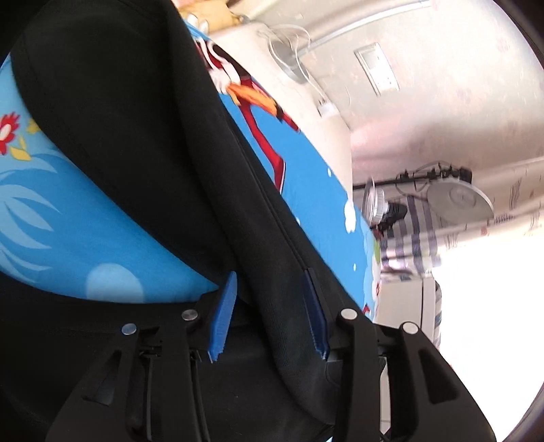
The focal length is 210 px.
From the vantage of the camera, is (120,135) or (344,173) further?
(344,173)

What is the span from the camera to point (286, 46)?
1.308 feet

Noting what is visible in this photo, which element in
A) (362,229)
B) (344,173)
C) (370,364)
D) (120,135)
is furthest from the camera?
(344,173)

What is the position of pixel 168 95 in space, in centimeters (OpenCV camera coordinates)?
(-8.0, -10.1, 12.7)

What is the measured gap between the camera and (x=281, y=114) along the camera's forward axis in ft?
0.884

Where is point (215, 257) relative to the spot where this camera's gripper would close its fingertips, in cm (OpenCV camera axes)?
(-3.8, -1.2, 0.9)

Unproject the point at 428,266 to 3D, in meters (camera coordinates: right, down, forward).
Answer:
(0.445, 0.119, 0.462)

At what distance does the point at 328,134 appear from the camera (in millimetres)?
492

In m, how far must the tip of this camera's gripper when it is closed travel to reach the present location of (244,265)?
0.024

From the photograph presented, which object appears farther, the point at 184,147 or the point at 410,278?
the point at 410,278

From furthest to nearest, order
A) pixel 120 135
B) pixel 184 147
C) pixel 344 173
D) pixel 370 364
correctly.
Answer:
pixel 344 173 > pixel 184 147 > pixel 120 135 > pixel 370 364

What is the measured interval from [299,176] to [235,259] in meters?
0.169

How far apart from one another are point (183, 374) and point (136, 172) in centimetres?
11.2

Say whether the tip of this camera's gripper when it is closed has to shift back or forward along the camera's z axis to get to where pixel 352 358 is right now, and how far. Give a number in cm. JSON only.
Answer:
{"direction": "back", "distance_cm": 7.8}

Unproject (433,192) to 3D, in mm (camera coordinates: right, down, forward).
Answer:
(554, -109, 553)

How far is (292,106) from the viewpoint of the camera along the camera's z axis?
382 mm

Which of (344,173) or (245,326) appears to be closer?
(245,326)

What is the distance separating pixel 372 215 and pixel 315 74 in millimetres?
473

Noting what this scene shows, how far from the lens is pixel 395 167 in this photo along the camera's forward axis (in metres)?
0.751

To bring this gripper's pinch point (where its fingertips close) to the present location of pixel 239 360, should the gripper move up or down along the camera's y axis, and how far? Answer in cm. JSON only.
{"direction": "down", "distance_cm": 7.2}

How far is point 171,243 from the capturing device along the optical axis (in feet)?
0.416

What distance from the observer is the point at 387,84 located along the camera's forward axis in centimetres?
47.6

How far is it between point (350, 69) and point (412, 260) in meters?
0.611

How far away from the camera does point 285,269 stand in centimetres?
15.5

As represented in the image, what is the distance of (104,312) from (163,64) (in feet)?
0.642

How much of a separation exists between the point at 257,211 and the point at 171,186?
2.49 inches

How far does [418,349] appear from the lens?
1.93 inches
